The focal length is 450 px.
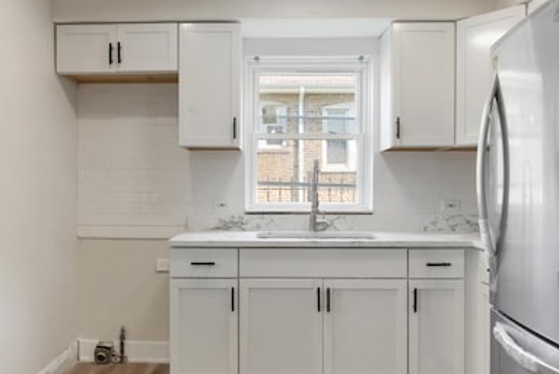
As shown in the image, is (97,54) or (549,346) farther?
(97,54)

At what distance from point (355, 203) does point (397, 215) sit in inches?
11.6

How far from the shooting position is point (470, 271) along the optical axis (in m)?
2.52

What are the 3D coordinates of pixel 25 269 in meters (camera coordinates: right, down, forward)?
(-1.37, 0.44, 2.35)

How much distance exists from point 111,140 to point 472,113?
90.1 inches

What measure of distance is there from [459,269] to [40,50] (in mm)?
2654

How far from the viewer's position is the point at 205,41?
276 centimetres

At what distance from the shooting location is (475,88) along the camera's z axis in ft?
8.88

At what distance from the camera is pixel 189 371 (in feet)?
7.94

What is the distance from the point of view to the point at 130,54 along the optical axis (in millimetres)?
2761

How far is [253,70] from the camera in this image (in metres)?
3.22

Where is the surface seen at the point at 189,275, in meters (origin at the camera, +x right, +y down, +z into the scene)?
(-0.50, 0.49, 2.45)

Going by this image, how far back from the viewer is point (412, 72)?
2.81 m

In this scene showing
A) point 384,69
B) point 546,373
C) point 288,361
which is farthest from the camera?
point 384,69

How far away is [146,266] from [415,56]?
2186mm

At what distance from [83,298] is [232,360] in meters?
1.25

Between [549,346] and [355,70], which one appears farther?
[355,70]

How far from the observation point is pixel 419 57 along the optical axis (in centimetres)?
281

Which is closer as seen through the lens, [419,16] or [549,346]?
[549,346]

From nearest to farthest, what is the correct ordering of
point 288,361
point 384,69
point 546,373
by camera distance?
point 546,373 → point 288,361 → point 384,69

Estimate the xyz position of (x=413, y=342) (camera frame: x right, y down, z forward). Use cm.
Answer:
(72, 84, 248)

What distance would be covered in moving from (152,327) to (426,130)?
219cm

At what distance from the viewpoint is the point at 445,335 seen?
2490 millimetres
